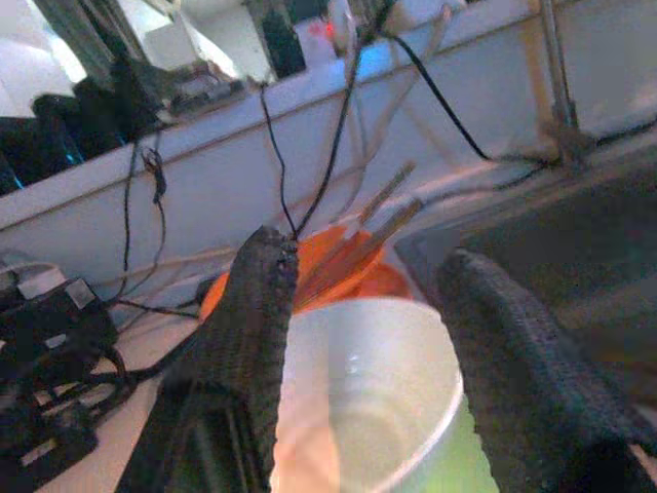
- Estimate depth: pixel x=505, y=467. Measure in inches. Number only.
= 2.8
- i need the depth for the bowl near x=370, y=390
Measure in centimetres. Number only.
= 25.2
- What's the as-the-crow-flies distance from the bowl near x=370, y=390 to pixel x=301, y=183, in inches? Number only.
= 13.4
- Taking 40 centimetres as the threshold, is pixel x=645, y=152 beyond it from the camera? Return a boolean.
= True
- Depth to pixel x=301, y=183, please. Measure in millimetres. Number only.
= 538
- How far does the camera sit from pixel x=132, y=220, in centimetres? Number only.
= 54.9
